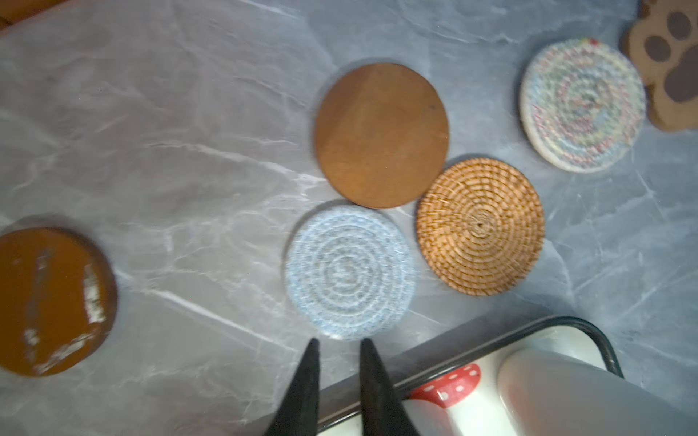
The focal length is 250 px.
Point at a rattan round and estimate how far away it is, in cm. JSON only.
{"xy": [480, 226], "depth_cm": 20.5}
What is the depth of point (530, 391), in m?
0.17
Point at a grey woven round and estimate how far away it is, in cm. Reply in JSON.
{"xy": [349, 271], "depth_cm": 20.6}
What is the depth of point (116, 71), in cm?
20.5
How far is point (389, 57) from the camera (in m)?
0.21
